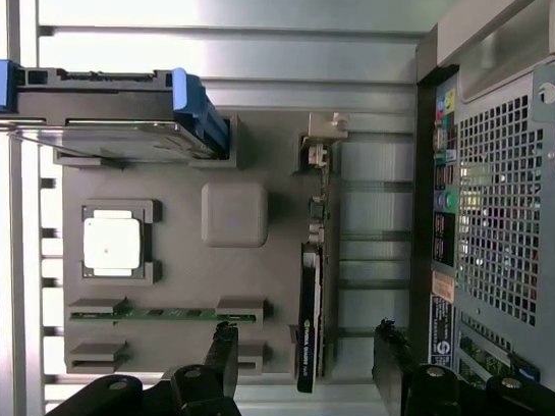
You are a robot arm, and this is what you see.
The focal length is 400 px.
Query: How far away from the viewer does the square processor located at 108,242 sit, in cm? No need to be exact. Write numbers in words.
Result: thirty centimetres
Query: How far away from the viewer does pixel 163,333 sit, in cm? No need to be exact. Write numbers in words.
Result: thirty-two centimetres
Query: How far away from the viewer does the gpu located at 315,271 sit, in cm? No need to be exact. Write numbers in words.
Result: twenty-four centimetres
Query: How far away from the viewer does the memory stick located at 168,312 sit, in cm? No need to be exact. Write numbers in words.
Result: thirty-one centimetres
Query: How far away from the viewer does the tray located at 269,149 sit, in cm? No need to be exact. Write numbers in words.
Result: thirty-two centimetres
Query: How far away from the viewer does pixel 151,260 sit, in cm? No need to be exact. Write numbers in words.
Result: thirty-two centimetres
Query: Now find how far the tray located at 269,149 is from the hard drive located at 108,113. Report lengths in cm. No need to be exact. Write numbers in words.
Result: sixteen centimetres
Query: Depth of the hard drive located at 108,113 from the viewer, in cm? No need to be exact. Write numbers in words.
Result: seventeen centimetres
